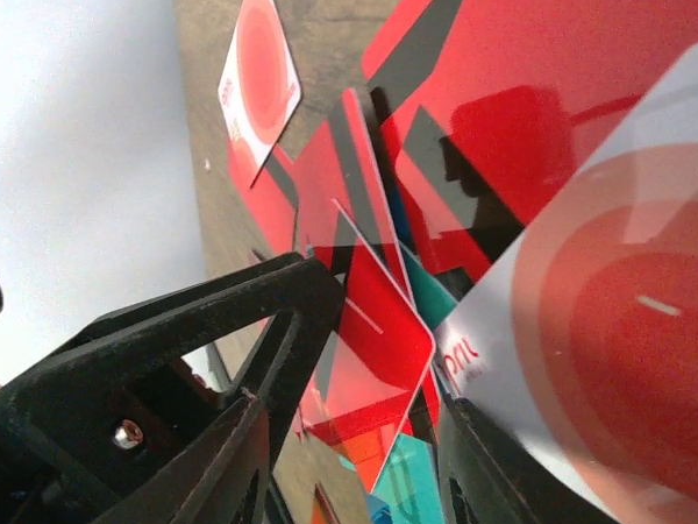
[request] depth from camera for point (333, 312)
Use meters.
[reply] 0.128 meters.
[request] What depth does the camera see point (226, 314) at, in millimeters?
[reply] 114 millimeters.
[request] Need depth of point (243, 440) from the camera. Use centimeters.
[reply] 7.8 centimeters.
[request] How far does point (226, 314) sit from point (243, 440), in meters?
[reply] 0.042 meters.
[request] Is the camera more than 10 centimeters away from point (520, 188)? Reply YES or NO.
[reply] NO.
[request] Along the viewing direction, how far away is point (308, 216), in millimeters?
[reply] 159 millimeters.
